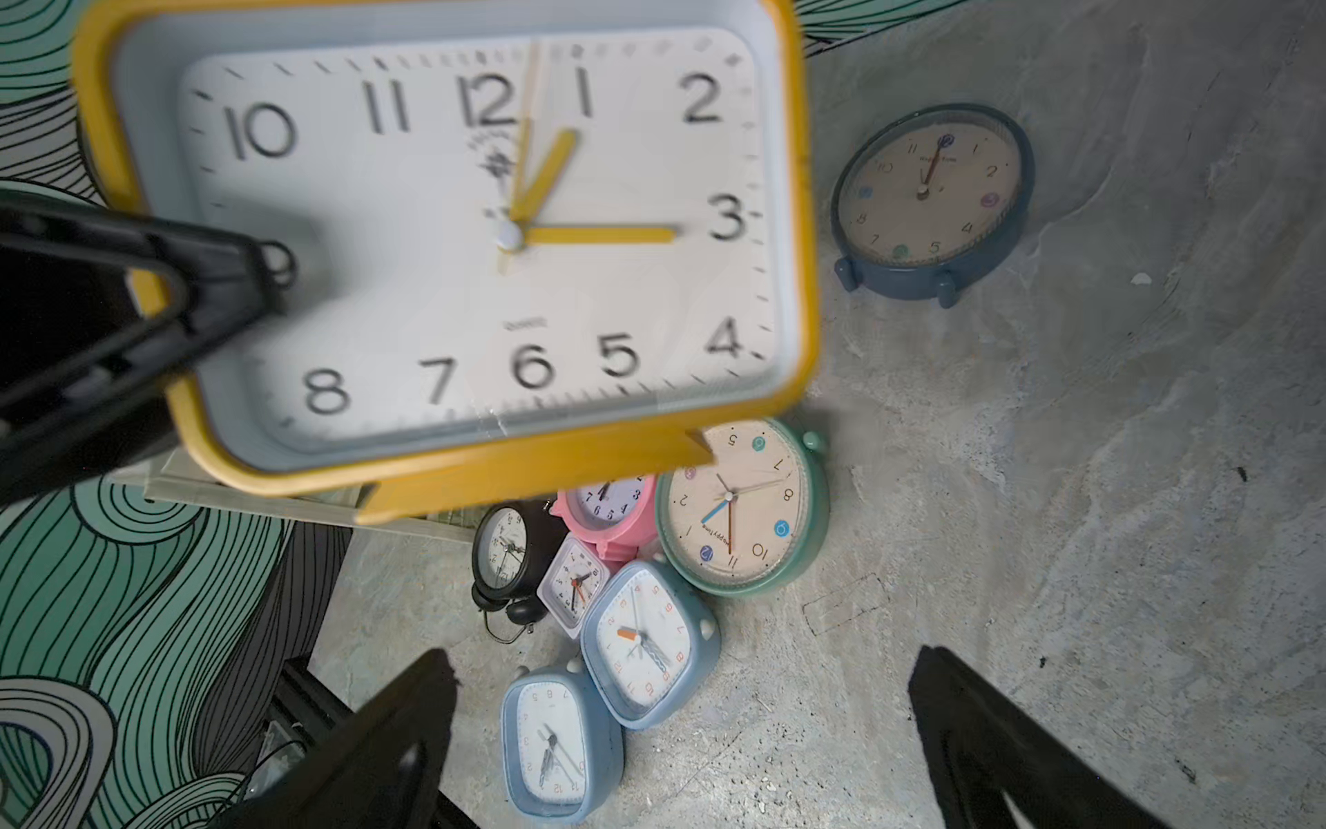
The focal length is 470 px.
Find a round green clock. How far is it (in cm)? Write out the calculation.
Pixel: (743, 510)
Opposite edges: (656, 513), (827, 503)
Size in the image = √((827 - 656)² + (513 - 503)²) = 171 px
Physical size ≈ 12.7 cm
Depth = focal length · physical size / size in the image = 470 · 12.7 / 171 = 34.9 cm
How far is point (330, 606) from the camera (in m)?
0.628
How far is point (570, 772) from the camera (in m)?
0.339
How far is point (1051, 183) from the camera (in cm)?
31.7
